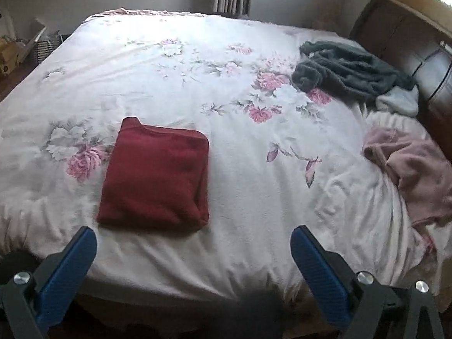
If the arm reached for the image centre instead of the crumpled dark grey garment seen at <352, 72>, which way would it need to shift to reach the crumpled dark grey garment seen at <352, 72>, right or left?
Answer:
right
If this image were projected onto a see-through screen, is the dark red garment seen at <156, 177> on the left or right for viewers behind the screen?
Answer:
right
